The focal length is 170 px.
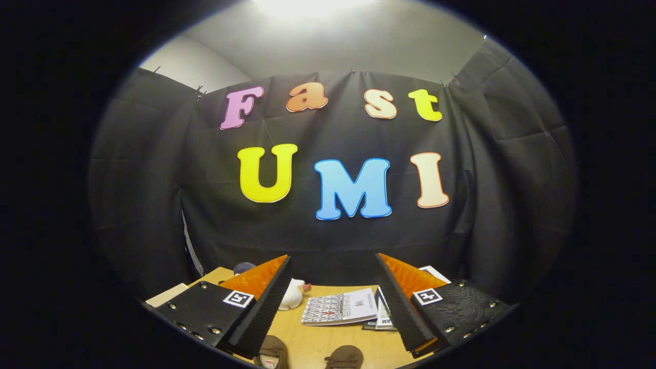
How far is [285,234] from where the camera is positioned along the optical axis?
0.755 meters

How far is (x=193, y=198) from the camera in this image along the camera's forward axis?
0.781 m

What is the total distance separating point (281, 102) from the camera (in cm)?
78.1

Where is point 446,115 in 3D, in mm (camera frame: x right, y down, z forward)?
(650, -498, 708)

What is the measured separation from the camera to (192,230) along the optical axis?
78.5cm

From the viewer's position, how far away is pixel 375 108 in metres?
0.751

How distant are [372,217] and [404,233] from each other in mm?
176

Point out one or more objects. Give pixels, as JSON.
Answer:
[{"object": "wooden table", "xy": [312, 341]}]

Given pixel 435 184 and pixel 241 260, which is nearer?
pixel 435 184

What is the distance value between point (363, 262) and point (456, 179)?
0.656 meters

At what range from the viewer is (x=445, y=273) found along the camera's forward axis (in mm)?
650

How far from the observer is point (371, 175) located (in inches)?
28.48

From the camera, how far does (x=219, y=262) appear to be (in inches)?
30.30

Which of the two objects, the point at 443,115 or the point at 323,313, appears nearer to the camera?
the point at 323,313

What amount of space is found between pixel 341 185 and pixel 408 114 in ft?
1.855

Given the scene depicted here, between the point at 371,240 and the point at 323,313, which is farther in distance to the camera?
the point at 371,240

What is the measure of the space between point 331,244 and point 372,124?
678 mm

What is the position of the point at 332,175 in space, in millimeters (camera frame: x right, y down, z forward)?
(0, -79, 739)
